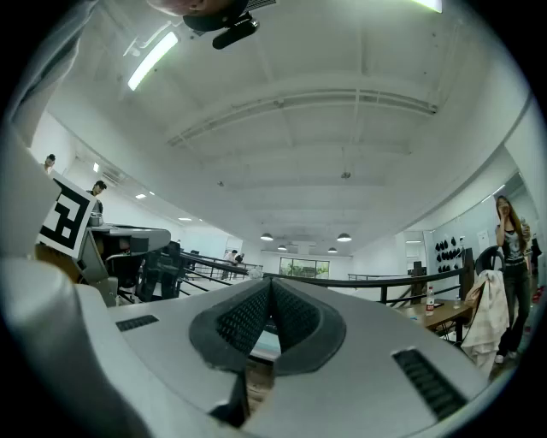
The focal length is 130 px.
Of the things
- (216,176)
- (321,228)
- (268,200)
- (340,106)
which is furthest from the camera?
(321,228)

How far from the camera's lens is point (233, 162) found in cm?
320.3

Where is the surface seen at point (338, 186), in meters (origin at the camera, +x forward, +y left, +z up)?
(3.473, -1.874, 0.836)

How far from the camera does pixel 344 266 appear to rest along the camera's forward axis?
6157mm

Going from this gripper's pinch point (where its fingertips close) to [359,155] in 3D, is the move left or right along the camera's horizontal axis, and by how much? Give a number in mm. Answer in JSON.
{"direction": "right", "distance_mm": 1924}

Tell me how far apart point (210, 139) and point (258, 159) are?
1245mm

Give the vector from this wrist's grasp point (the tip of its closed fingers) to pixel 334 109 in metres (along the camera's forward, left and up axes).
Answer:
(1.582, -1.038, 1.848)

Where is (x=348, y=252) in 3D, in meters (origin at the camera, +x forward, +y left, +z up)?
(6.231, -4.016, -1.982)

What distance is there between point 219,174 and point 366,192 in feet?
15.02

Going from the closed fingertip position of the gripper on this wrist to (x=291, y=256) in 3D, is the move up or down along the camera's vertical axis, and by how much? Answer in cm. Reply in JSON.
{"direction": "down", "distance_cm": 216.5}

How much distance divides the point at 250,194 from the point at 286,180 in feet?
4.89

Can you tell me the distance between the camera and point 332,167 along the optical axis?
292.4 centimetres

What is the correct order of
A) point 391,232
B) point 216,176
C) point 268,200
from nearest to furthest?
point 391,232 → point 216,176 → point 268,200

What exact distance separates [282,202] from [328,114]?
3241mm

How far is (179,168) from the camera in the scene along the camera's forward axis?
9.523 ft

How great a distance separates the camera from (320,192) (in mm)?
3833

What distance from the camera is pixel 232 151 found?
2949 mm

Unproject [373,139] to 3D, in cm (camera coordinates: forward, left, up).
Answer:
(196.6, -200.5, 153.1)

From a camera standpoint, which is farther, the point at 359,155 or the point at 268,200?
the point at 268,200

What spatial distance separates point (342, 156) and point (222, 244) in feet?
19.35

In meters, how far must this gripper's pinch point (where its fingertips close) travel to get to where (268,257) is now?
7.48

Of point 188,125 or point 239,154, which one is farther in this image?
point 239,154

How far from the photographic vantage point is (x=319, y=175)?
330.2cm

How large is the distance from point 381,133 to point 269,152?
7.892 feet

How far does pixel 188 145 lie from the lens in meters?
2.58

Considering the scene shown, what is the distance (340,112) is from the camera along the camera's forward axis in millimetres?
1717

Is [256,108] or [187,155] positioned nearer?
[256,108]
